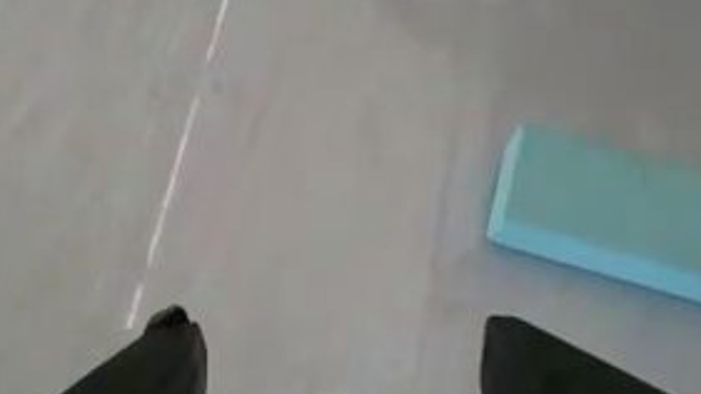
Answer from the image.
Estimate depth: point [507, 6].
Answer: 24.7 cm
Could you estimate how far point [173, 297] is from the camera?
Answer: 19.9 cm
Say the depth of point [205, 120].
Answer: 21.9 cm
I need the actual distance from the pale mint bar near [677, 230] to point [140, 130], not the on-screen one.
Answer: 14.0 cm
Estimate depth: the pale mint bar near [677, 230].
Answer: 20.8 cm
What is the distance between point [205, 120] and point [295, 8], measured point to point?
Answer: 4.5 cm
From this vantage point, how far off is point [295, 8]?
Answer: 23.7 cm
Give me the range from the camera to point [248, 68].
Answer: 22.7 cm
